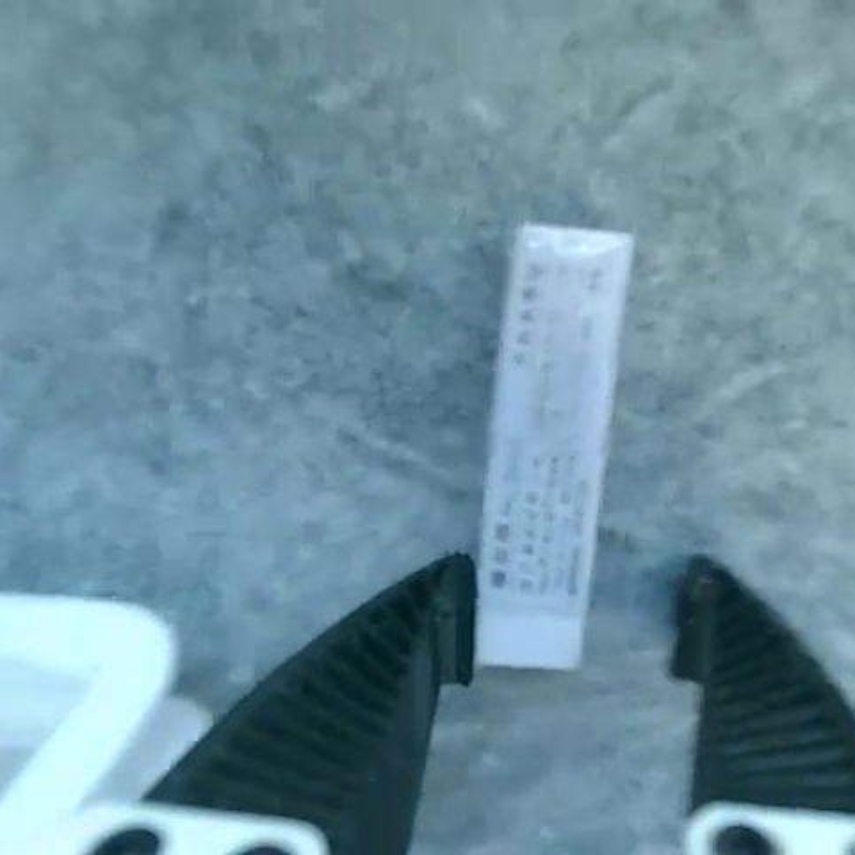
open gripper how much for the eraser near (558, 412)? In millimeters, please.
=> 18 mm
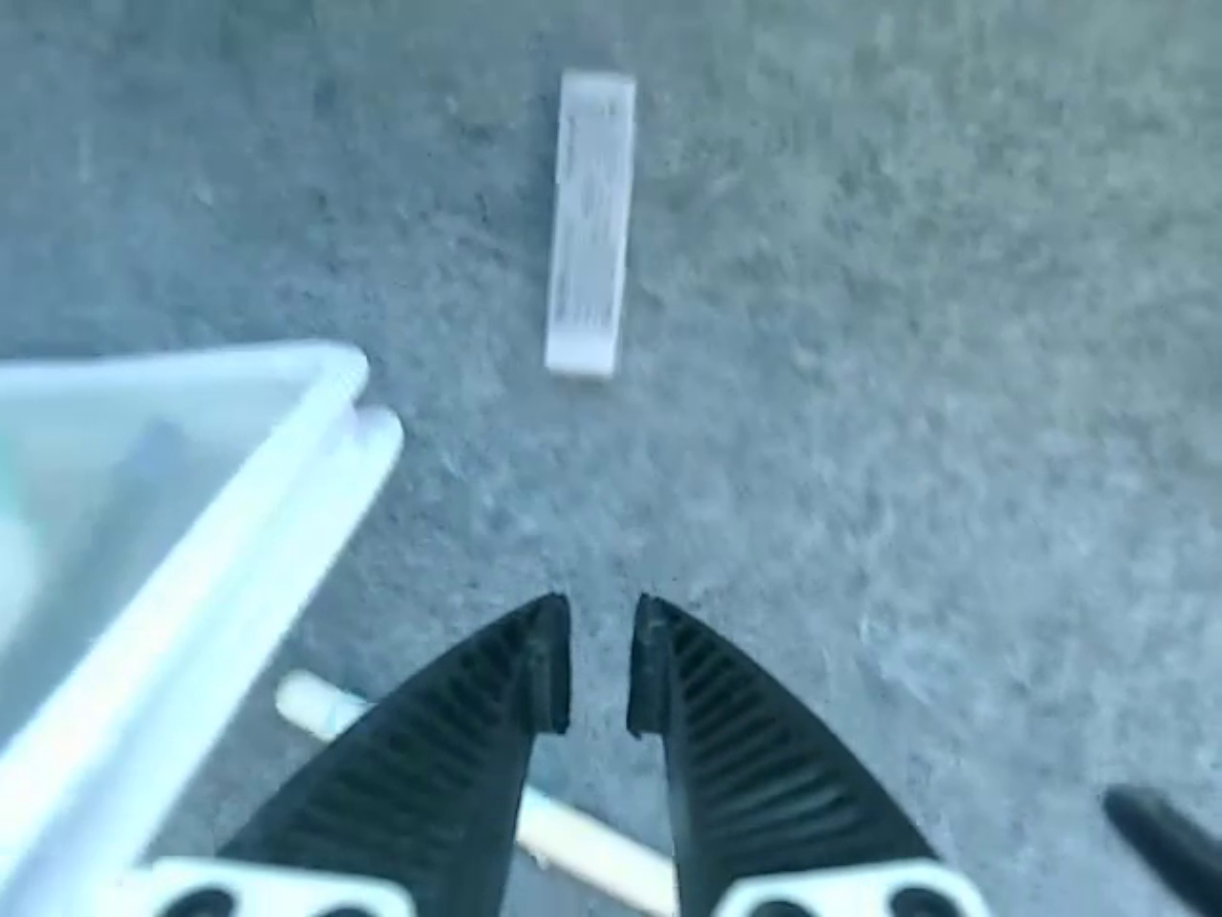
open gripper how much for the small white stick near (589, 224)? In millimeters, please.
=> 17 mm
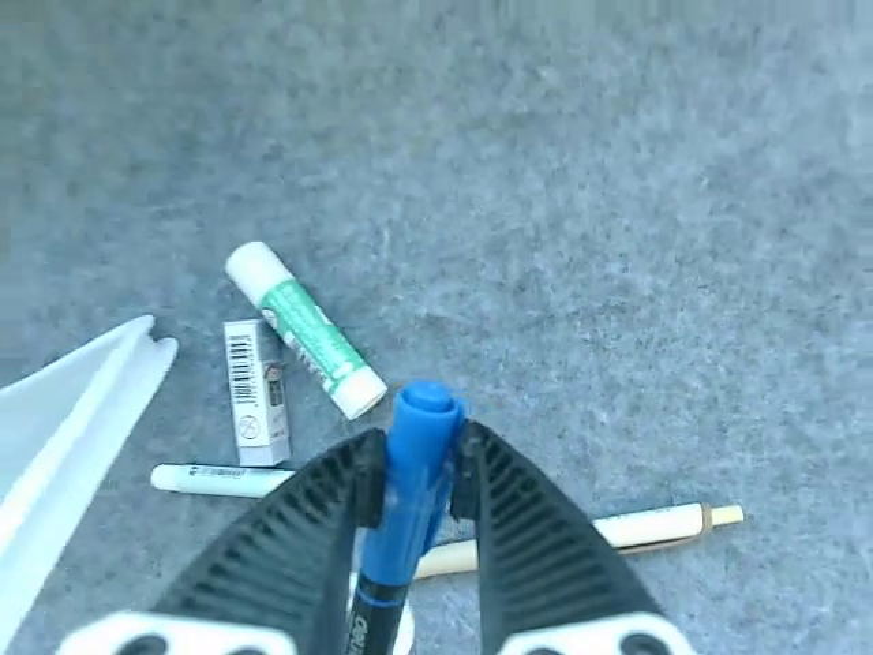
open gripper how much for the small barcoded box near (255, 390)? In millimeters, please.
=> 21 mm
